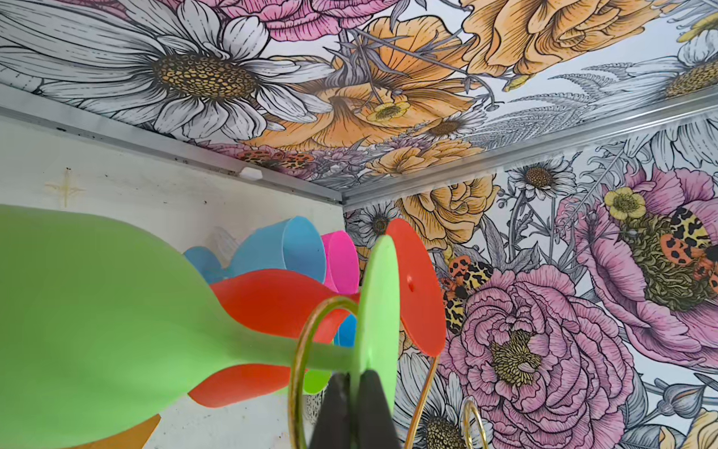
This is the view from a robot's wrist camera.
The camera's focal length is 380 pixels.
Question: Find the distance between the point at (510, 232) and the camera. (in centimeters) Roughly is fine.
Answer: It's 80 centimeters away.

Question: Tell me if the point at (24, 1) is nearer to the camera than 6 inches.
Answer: no

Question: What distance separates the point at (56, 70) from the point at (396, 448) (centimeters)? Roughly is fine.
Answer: Looks like 43 centimeters.

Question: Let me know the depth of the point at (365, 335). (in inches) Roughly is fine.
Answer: About 4 inches.

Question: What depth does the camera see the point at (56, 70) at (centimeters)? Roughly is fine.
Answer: Around 34 centimeters.

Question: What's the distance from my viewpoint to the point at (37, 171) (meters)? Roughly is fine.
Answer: 0.35 meters, roughly.

